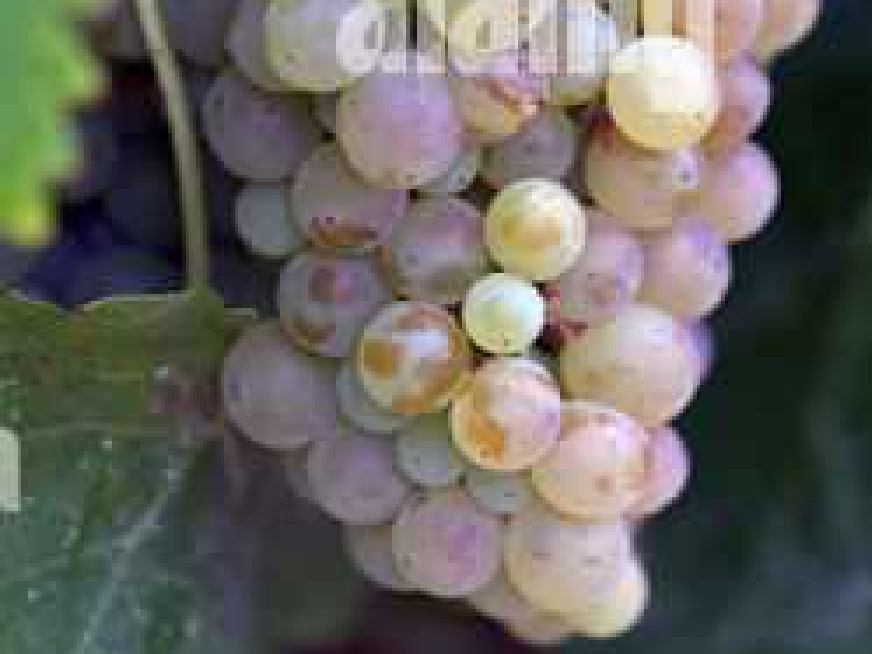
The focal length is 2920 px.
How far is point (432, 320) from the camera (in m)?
0.391
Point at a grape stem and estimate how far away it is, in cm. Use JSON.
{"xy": [159, 64], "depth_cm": 40.9}
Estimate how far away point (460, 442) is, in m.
0.394
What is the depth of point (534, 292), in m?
0.391
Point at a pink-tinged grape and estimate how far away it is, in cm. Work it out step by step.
Position in the image: (635, 365)
Endpoints: (562, 358), (702, 368)
Apparent span = sqrt((702 - 562)^2 + (368 - 358)^2) = 140 px
Actual span: about 1.9 cm
Depth = focal length * actual span / apparent span = 2920 * 1.9 / 140 = 39.6 cm
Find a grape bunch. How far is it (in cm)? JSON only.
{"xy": [499, 50], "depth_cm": 38.0}
